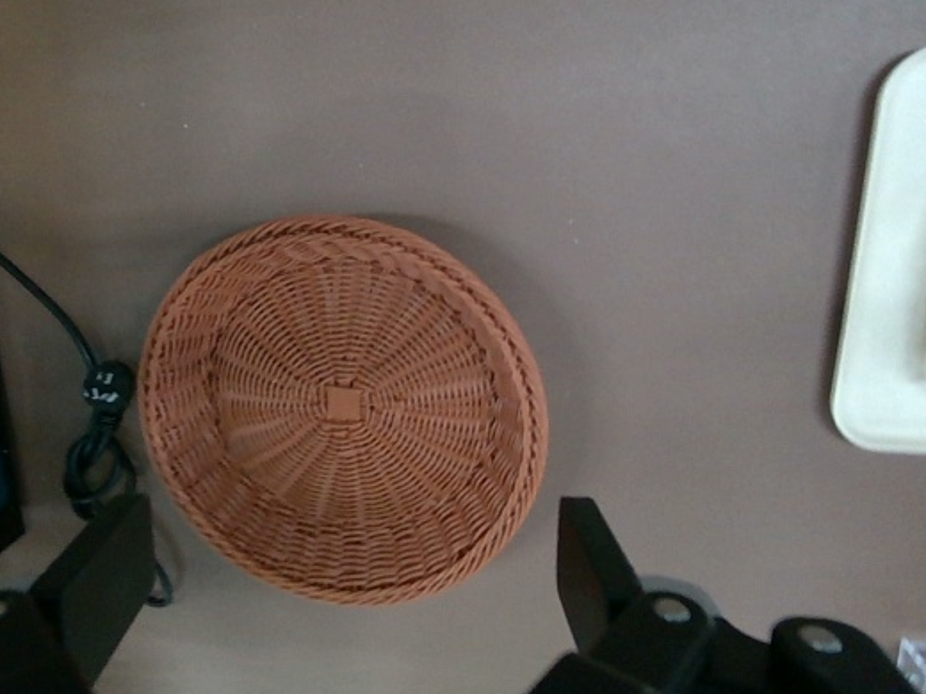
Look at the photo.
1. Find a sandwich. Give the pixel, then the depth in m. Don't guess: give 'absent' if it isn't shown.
absent
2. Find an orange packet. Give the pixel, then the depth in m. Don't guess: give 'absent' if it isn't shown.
absent
